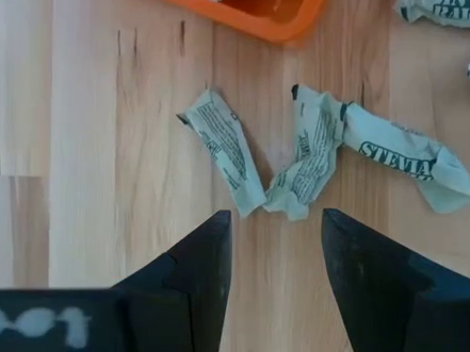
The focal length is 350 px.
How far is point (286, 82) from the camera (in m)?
0.152
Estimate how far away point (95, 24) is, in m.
0.182
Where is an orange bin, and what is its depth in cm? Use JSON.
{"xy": [273, 13], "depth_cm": 15.0}
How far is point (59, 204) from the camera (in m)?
0.189
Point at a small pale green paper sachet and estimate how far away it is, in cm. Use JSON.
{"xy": [209, 117], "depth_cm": 15.4}
